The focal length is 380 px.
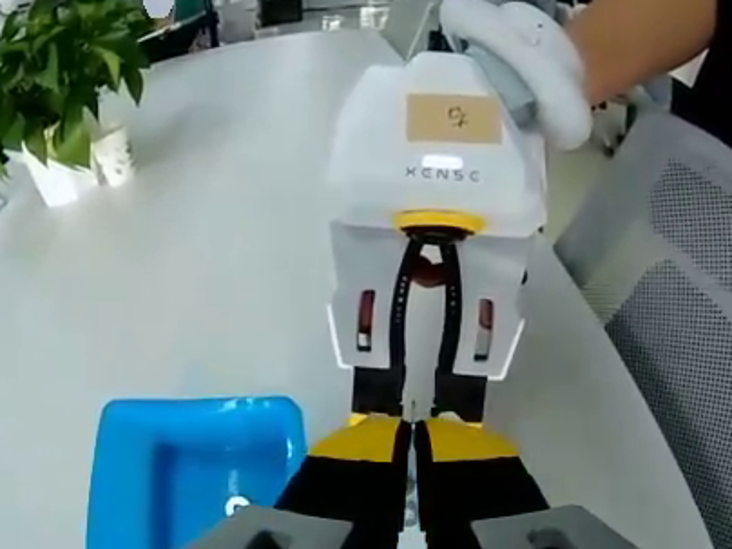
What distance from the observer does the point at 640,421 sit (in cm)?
19.3

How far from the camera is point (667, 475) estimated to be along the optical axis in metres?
0.161

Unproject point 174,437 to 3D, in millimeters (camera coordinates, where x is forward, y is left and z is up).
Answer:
(197, 118, -100)

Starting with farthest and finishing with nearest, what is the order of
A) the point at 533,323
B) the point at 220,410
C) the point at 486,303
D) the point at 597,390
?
the point at 533,323 → the point at 597,390 → the point at 220,410 → the point at 486,303

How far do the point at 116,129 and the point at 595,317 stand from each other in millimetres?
609

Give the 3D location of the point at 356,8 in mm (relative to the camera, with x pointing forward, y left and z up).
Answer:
(4429, 244, 3715)

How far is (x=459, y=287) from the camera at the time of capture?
156mm

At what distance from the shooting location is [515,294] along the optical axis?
0.153 meters

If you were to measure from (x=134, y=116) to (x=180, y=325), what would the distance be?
0.696 m

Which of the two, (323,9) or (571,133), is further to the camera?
(323,9)

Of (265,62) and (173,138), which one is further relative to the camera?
(265,62)

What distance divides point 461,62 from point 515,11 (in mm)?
25

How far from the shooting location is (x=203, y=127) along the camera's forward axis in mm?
589

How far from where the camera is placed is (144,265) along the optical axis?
339 mm

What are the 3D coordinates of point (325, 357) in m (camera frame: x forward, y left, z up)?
(0.259, 0.029, -0.057)

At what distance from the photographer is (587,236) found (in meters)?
0.297

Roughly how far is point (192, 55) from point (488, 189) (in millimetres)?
1629

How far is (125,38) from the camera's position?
34.5 centimetres

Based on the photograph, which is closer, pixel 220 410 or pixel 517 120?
pixel 517 120

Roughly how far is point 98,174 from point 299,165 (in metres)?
0.332

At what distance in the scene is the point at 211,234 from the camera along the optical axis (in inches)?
14.44

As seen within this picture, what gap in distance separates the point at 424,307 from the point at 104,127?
489 mm

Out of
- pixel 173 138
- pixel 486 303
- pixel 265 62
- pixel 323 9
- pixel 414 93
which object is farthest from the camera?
pixel 323 9
